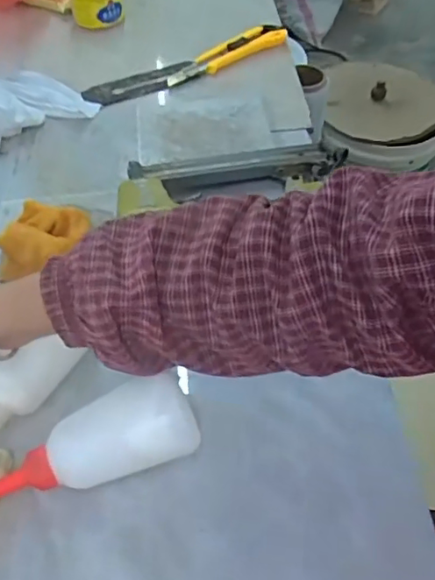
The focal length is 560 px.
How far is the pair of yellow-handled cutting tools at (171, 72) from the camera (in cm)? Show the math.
Edges: (90, 102), (286, 30)
Real span ~ 27.3 cm
Span in pixels = sqrt((286 - 90)**2 + (102 - 30)**2) = 209 px
Distance = focal length * real span / span in pixels = 560 * 27.3 / 209 = 73.1 cm
